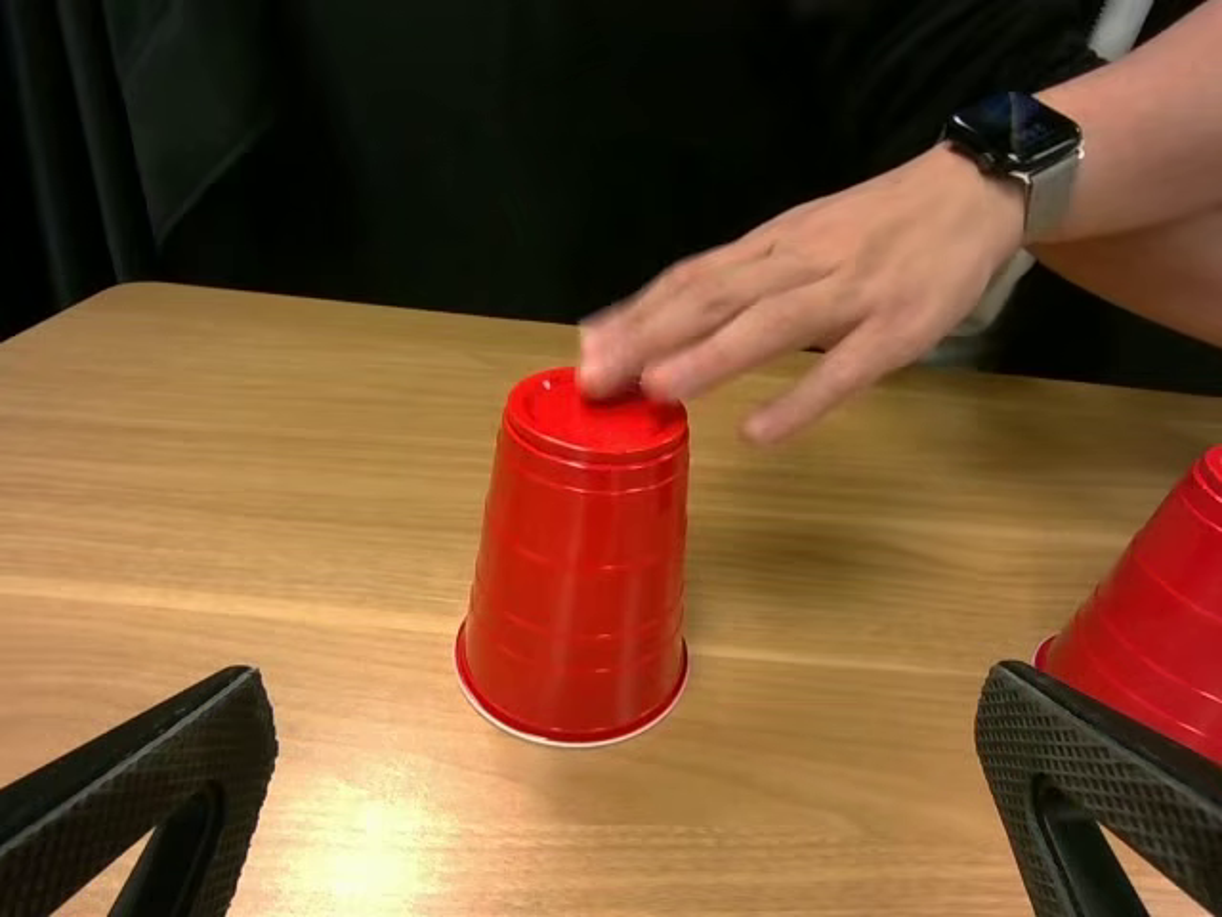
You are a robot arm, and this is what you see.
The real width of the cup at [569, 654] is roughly 0.071 m.
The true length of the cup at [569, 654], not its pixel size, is 0.132 m.
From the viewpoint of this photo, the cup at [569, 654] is 0.253 m away.
